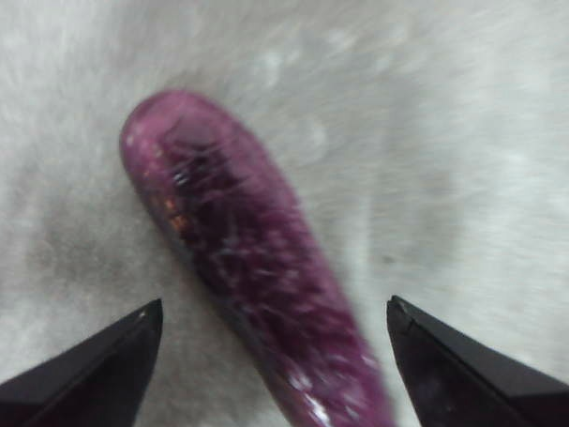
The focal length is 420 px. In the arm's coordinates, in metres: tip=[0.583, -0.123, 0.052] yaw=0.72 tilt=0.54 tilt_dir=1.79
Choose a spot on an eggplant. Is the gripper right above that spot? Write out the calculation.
Eggplant: at (250, 272)
Going straight down, the gripper lands at: (275, 312)
Offset right in the image ≈ -0.008 m
Offset up in the image ≈ 0.012 m
Image right, in the arm's axes = (cos(yaw), sin(yaw)) = (cos(0.72), sin(0.72)) = (0.752, 0.659)
Image up, in the arm's axes = (-sin(yaw), cos(yaw)) = (-0.659, 0.752)
Move = offset right × image right + offset up × image up = -0.008 × (0.752, 0.659) + 0.012 × (-0.659, 0.752) = (-0.014, 0.004) m
New position = tip + move = (0.583, -0.123) + (-0.014, 0.004) = (0.569, -0.119) m
Distance to move = √((-0.014)² + 0.004²) = 0.015 m
Lined up (within 0.02 m)? 0.015 < 0.02, so yes
